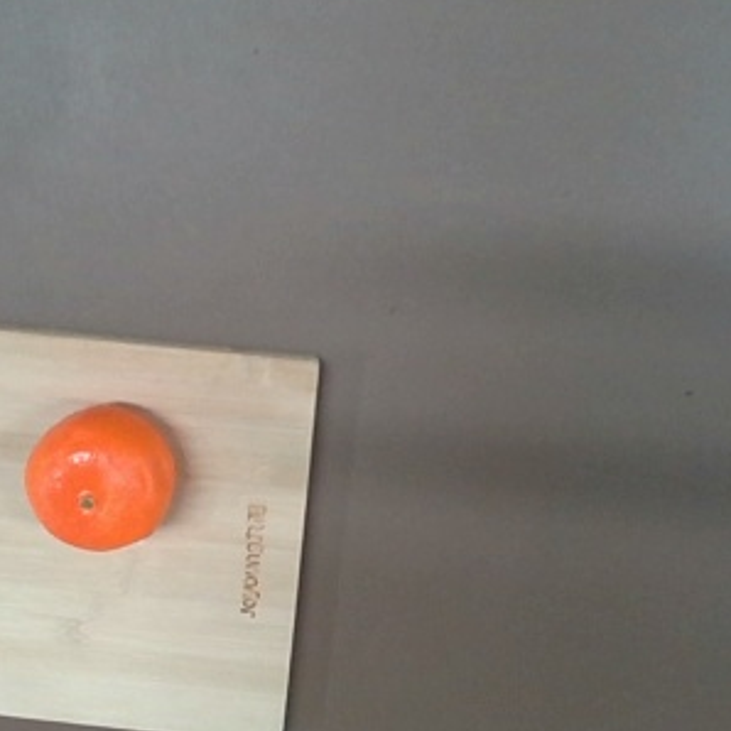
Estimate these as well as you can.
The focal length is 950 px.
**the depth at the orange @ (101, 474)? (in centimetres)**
47.0 cm

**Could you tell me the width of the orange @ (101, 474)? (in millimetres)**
76 mm

